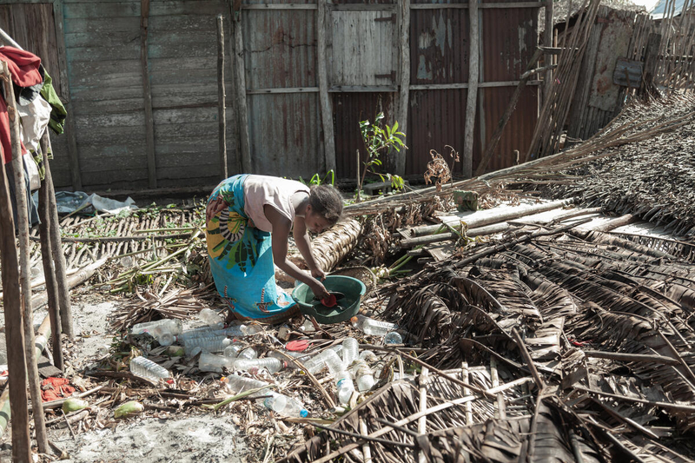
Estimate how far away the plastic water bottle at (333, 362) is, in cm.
363.1
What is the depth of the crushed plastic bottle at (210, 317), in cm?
453.5
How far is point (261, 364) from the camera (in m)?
3.654
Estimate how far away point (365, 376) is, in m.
3.377
